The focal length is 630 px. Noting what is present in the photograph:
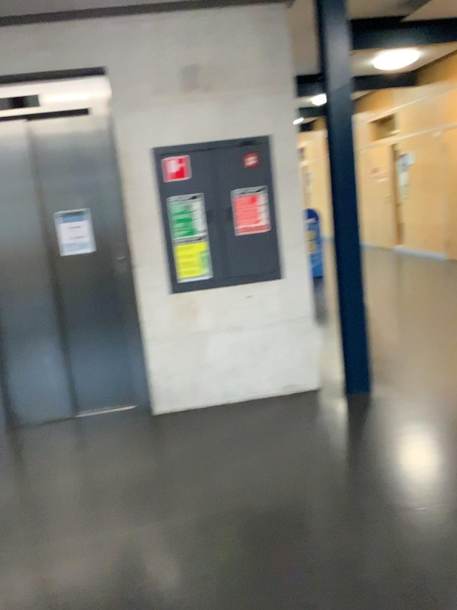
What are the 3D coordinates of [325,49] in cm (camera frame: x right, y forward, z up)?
(60, 393, 158)

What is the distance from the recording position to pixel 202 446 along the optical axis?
12.0 ft

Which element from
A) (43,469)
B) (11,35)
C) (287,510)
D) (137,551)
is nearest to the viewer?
(137,551)

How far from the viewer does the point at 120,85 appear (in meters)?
4.04

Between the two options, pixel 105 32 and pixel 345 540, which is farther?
pixel 105 32

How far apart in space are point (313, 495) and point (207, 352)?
1621 millimetres

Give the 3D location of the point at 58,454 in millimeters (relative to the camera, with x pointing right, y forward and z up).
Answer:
(-1031, 3772, -908)

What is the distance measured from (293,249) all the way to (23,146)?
1937mm

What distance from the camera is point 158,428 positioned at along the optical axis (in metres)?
4.03

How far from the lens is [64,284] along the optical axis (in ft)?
14.4

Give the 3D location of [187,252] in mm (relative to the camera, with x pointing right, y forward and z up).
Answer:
(-276, 4212, 352)

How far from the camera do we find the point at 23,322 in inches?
171

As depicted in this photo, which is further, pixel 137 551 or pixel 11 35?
pixel 11 35

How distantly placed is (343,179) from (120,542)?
104 inches

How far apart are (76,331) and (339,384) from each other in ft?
6.27

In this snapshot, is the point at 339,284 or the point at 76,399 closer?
the point at 339,284

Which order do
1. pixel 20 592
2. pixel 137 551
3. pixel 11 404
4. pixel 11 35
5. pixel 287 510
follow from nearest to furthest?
pixel 20 592
pixel 137 551
pixel 287 510
pixel 11 35
pixel 11 404

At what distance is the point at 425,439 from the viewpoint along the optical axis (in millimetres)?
3353

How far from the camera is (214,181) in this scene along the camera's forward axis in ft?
13.6

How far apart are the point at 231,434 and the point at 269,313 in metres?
0.96

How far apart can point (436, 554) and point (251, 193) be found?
2.57 m

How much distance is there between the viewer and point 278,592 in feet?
7.38

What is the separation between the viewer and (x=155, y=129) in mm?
4077
